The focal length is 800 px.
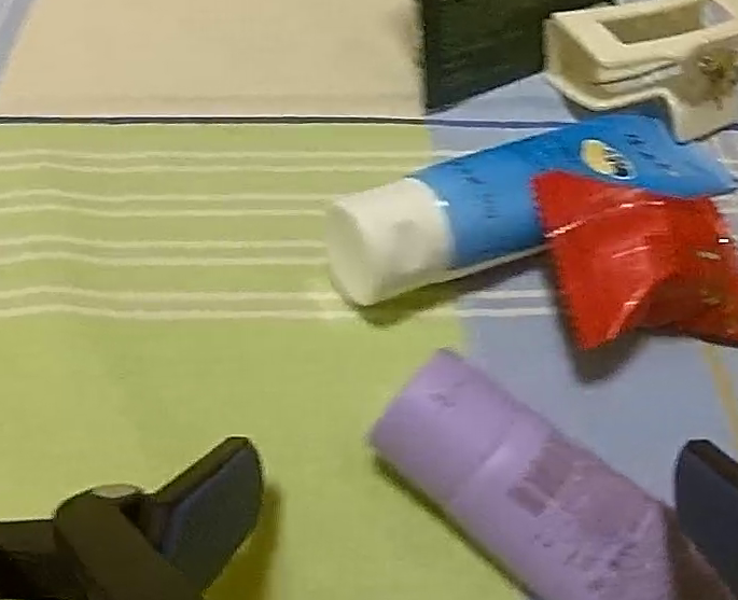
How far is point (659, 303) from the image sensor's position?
19.3 centimetres

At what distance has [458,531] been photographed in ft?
0.575

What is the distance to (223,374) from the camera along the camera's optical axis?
195mm

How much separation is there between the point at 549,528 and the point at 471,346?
6.2 centimetres

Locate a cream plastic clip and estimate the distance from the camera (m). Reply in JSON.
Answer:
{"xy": [651, 56], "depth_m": 0.241}

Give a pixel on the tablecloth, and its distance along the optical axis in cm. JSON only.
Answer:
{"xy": [58, 271], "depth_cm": 20.7}

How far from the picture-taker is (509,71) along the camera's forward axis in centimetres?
26.1

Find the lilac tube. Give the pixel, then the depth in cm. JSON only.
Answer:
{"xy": [543, 519], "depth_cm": 15.5}

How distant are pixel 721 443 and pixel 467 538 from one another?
7.4cm

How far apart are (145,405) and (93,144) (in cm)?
9.1

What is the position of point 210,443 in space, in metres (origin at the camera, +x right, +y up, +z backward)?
(-0.037, -0.033, -0.184)

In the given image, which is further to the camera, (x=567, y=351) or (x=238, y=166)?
(x=238, y=166)

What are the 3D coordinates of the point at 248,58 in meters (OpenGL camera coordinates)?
(-0.042, 0.081, -0.261)

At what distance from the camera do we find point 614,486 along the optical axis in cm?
16.3

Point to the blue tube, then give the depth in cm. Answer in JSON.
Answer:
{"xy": [489, 207], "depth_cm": 20.2}

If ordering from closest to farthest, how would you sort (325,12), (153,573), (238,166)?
(153,573) → (238,166) → (325,12)

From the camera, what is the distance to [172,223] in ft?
0.721

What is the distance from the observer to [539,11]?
25.5 centimetres

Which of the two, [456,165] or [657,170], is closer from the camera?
[456,165]

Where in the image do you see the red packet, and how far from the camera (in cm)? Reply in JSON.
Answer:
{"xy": [645, 266], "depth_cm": 18.6}

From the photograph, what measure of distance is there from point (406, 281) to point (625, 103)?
0.367 feet

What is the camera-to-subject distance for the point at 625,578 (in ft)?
0.504
